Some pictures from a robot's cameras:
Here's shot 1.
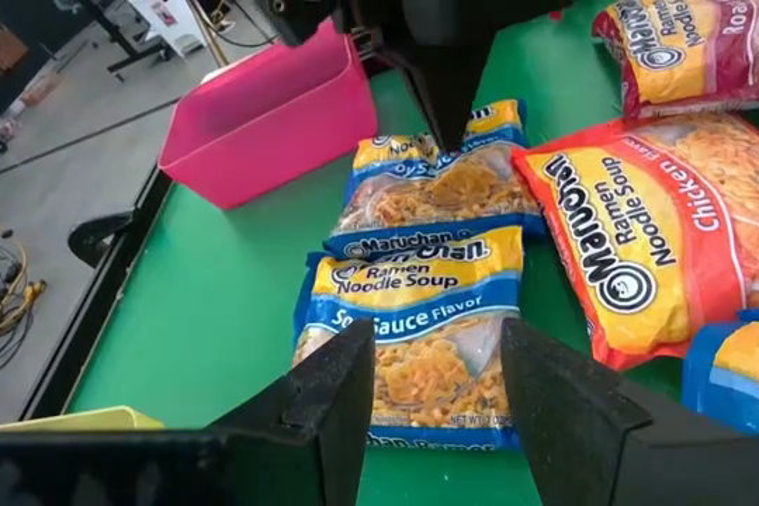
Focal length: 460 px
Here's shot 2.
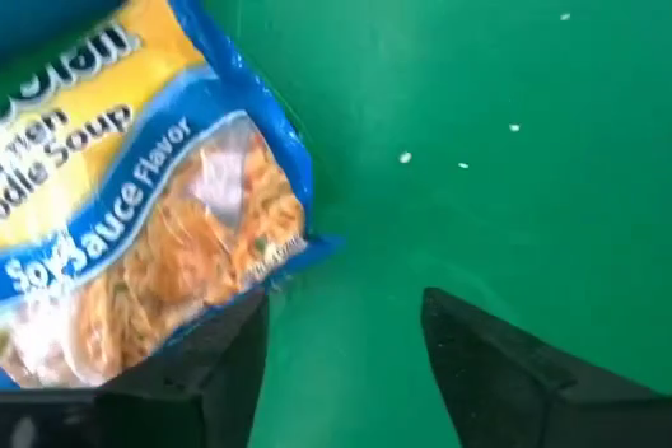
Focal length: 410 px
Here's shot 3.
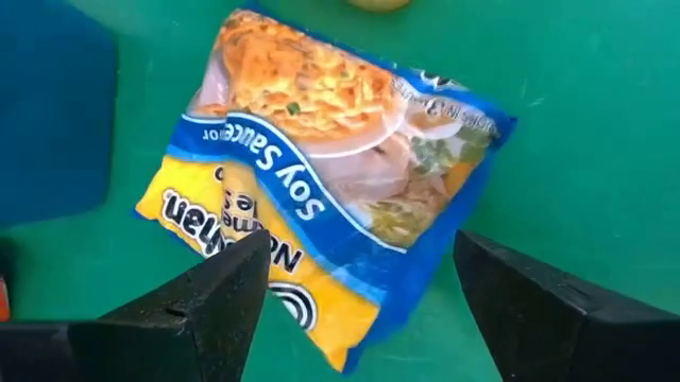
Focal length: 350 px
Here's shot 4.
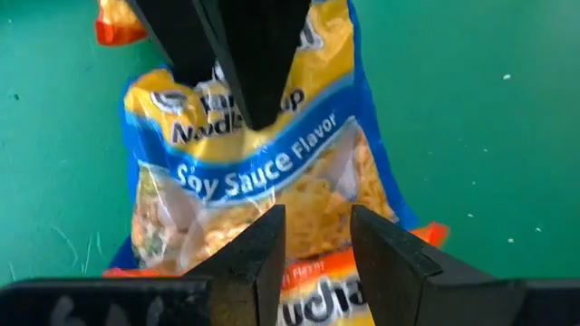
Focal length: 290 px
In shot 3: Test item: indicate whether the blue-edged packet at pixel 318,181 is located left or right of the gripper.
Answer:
left
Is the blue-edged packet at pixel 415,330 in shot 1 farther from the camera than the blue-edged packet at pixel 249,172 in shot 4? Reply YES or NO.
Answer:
YES
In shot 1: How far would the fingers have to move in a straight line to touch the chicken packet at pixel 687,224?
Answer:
15.3 cm
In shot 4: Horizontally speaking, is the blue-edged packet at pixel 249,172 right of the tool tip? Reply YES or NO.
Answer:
NO
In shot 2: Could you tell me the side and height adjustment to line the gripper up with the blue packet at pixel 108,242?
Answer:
left by 7.5 cm, up by 0.7 cm
